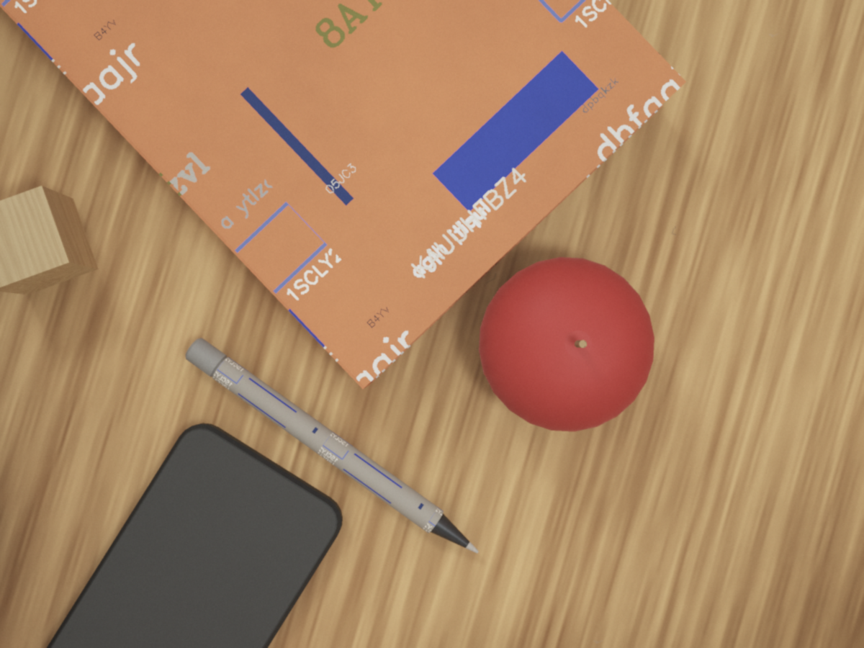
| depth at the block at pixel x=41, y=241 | 34.2 cm |
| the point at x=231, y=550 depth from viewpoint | 36.1 cm |
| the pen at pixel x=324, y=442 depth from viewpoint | 36.0 cm |
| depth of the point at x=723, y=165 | 37.3 cm |
